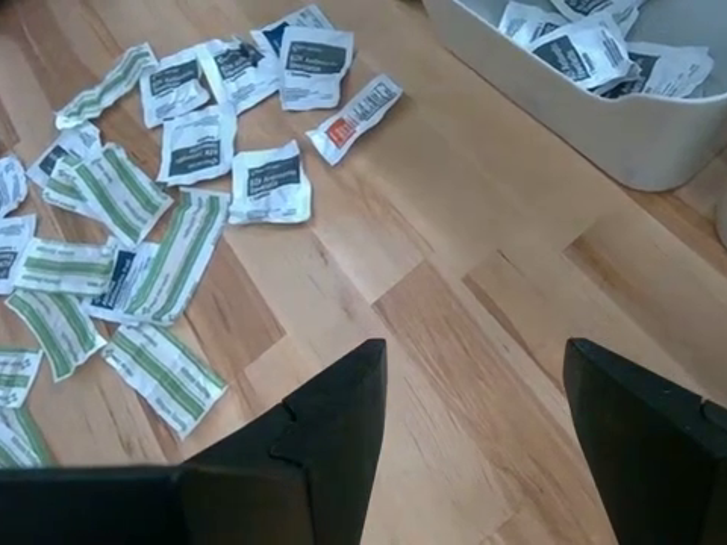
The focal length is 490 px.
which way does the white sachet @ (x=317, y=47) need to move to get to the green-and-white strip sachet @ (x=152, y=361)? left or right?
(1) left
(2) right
(1)

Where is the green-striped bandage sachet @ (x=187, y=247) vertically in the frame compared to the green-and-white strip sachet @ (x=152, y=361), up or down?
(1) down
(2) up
(2)

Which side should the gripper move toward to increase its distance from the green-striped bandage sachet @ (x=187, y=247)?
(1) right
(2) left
(1)

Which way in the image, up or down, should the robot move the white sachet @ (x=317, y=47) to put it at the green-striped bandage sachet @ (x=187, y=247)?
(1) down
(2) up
(1)

